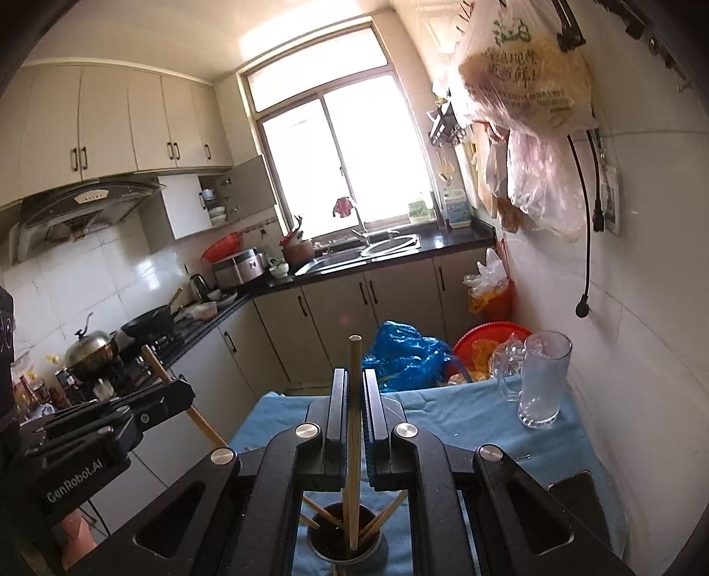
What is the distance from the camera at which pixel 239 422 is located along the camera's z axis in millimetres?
1310

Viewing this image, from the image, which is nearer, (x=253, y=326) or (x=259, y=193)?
(x=253, y=326)

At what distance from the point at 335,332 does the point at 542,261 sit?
3.866 feet

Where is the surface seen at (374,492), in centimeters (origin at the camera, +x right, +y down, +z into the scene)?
(3.9, 29.2, 35.2)

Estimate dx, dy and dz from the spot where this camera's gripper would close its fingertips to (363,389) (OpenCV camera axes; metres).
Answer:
(0.004, -0.002, -0.021)

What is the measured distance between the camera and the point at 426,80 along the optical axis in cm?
131.1

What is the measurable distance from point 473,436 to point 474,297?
2.681ft

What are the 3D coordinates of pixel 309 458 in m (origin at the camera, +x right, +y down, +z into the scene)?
(-0.012, 0.045, 0.071)

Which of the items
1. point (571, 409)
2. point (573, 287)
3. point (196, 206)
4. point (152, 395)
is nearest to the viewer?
point (152, 395)

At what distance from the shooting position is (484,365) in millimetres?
799

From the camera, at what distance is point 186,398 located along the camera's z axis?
0.138m

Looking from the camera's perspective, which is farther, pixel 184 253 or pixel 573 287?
pixel 184 253

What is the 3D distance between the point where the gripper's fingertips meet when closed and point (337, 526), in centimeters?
25.0

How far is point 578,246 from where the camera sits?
17.36 inches

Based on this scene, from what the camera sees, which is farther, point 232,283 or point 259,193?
point 259,193

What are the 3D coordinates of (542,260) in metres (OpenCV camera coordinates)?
(0.595, -0.140, 0.677)

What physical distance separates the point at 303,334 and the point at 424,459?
1.633m

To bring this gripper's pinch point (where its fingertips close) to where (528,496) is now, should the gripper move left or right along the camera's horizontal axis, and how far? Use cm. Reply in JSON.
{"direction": "right", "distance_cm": 4.4}

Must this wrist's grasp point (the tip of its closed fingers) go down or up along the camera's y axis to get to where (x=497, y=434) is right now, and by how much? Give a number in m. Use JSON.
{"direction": "down", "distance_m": 0.182}

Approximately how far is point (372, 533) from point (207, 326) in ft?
4.195

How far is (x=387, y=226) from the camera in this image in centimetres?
187.4

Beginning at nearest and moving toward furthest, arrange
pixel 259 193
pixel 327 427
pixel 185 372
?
pixel 327 427 < pixel 185 372 < pixel 259 193

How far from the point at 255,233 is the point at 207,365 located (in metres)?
1.216

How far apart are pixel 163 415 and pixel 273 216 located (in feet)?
6.707

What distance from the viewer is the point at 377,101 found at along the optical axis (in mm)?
1540

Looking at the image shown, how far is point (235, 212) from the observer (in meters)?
1.980

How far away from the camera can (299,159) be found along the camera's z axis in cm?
183.9
